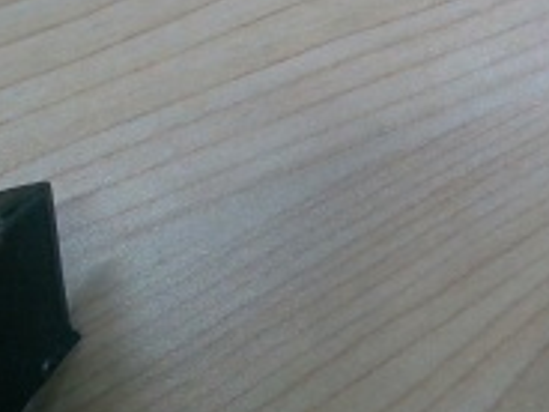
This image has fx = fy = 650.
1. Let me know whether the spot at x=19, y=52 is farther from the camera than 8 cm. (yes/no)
Yes
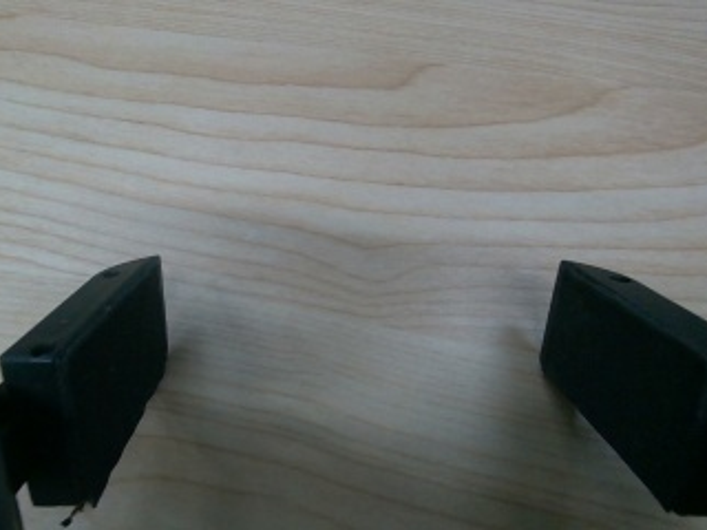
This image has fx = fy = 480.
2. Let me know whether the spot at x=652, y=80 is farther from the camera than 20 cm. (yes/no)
No
